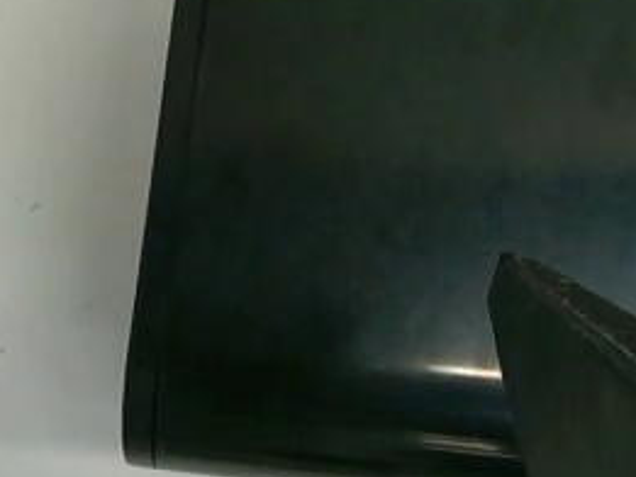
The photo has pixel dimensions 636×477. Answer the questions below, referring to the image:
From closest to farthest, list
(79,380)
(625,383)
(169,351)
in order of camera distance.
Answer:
(625,383) → (169,351) → (79,380)

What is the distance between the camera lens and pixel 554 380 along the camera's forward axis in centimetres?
12.7

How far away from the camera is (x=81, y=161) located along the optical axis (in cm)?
42.2

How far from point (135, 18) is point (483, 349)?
264 mm

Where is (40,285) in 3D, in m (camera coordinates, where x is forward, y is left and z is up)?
(0.414, 0.122, -0.021)

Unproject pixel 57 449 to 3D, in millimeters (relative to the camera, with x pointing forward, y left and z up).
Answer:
(405, 110, -89)

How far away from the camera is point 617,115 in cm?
24.9

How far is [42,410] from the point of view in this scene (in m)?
0.406

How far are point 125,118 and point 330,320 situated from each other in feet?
0.729

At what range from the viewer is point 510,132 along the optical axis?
24.7 cm

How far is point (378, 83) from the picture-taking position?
246mm

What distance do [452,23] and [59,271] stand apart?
233 millimetres

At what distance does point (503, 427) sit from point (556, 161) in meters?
0.067

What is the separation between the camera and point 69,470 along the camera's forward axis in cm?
40.4

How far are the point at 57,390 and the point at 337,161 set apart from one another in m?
0.219

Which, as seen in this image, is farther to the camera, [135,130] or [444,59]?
[135,130]

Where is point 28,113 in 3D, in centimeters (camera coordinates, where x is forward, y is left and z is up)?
(42.4, 13.2, 5.7)

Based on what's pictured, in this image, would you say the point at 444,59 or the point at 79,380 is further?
the point at 79,380

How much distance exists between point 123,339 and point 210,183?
192mm

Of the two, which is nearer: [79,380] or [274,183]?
[274,183]

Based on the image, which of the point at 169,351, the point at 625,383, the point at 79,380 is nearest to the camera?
the point at 625,383

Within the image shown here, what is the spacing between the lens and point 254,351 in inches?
9.28

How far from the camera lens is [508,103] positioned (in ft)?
0.812
